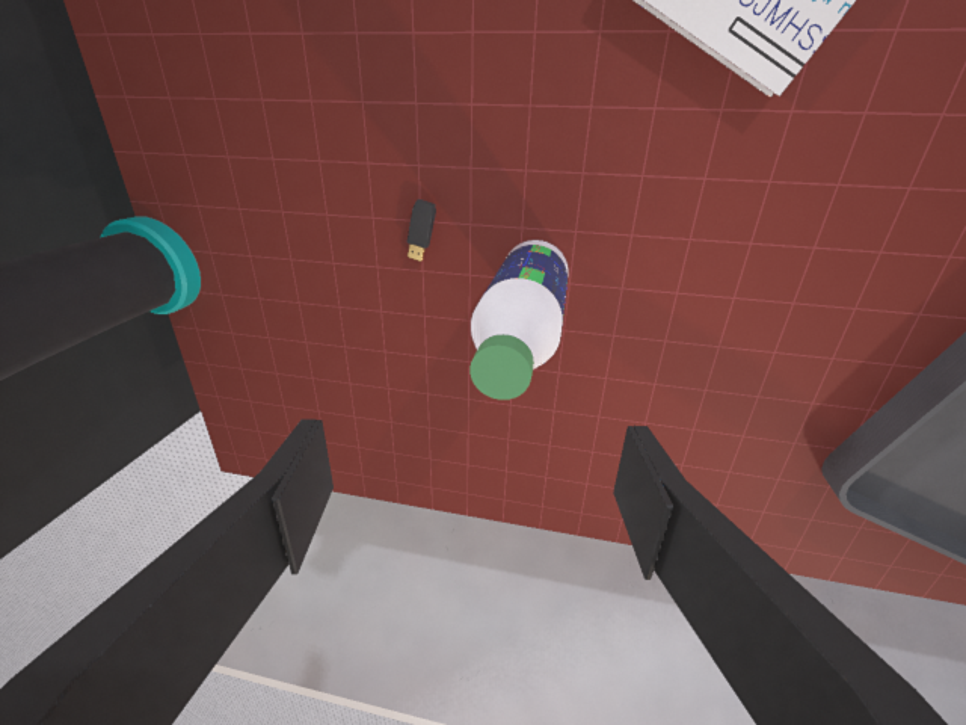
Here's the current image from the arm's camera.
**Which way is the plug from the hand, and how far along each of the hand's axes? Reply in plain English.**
About 0.047 metres to the left, 0.012 metres up and 0.264 metres forward.

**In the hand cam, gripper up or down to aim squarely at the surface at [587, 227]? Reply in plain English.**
It's up.

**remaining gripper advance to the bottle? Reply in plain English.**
Close to 0.118 metres.

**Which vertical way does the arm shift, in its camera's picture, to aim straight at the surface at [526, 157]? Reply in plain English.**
Up, as the camera sees it.

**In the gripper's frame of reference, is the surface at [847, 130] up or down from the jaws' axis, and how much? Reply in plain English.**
Around 0.081 metres up, I think.

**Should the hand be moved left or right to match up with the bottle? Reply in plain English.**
Right for the bottle.

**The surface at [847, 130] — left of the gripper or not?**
no

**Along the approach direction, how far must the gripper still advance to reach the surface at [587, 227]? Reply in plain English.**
0.248 metres along the approach axis.

